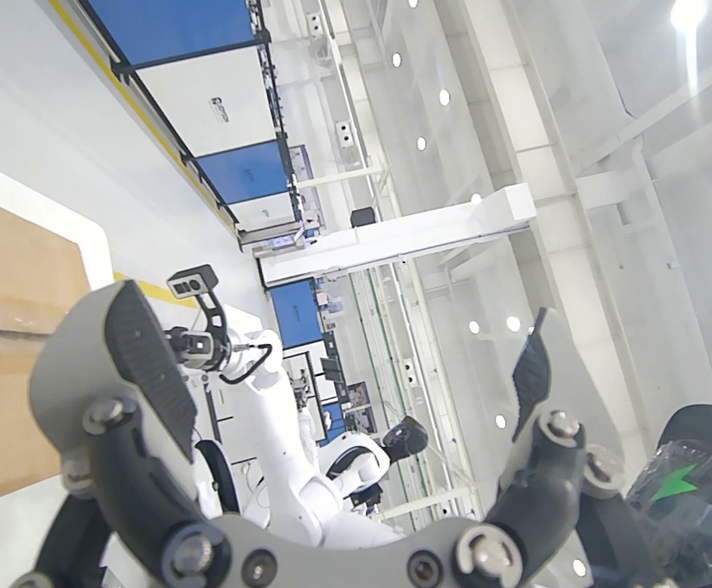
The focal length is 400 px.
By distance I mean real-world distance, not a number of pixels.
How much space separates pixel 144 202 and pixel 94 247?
2.356 m

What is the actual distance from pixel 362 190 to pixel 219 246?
3.696 meters

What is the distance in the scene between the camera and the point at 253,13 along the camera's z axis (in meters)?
2.623

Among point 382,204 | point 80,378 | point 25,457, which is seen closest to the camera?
point 80,378

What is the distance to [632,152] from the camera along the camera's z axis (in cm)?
512.4

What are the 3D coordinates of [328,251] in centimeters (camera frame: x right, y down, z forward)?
(-44.7, -71.2, 651.9)

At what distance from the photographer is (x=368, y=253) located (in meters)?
6.475

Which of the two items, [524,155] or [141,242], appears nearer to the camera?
[141,242]

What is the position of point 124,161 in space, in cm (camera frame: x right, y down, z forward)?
(-157.3, -90.6, 257.8)

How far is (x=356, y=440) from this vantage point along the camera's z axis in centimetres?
207.8

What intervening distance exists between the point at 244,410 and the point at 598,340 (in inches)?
254.12

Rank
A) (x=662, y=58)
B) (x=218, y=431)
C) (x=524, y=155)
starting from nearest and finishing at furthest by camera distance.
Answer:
(x=218, y=431) < (x=662, y=58) < (x=524, y=155)

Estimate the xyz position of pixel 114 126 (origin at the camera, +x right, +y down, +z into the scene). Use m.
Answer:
(-1.612, -1.121, 2.516)

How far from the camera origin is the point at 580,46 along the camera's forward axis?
17.103ft

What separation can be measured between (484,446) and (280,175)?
6259 mm

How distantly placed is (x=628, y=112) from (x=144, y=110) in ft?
18.352

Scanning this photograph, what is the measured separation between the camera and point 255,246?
6.533m

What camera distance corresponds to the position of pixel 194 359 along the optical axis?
0.539 meters

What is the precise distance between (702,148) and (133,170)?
18.392 feet

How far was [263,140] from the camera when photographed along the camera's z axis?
409.8cm

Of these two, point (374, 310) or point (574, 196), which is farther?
point (374, 310)

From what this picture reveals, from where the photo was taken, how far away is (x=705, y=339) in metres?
4.607

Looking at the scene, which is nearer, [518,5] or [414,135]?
[518,5]
